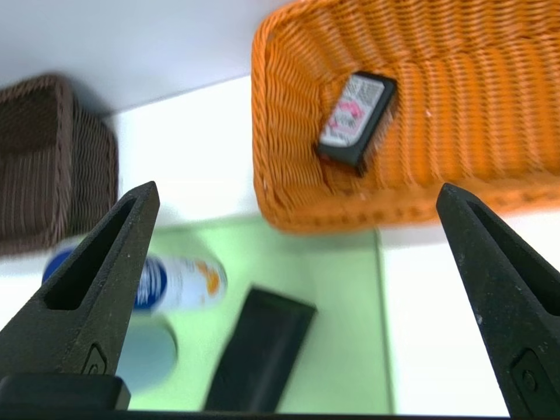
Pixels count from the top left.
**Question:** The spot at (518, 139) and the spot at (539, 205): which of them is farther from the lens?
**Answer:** The spot at (518, 139).

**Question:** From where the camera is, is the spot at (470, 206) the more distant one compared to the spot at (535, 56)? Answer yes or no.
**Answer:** No.

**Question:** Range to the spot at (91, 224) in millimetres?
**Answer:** 426 millimeters.

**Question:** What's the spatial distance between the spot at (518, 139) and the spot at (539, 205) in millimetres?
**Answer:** 102 millimeters.

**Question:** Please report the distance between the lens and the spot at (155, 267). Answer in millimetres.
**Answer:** 292 millimeters.

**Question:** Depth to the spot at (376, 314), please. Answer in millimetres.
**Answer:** 338 millimeters.

